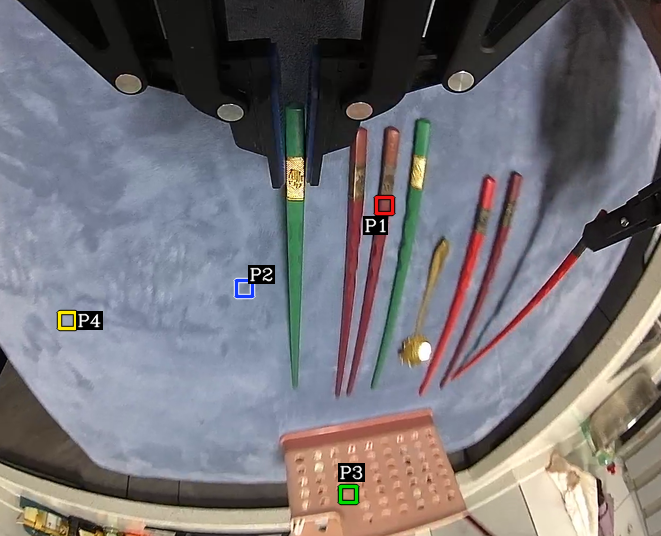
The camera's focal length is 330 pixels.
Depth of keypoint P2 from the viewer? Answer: Approximately 20.2 centimeters.
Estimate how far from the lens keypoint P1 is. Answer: 18.3 centimeters or so.
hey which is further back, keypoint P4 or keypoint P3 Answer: Keypoint P3 sits farther back.
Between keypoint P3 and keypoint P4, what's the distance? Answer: They're about 30.1 centimeters apart.
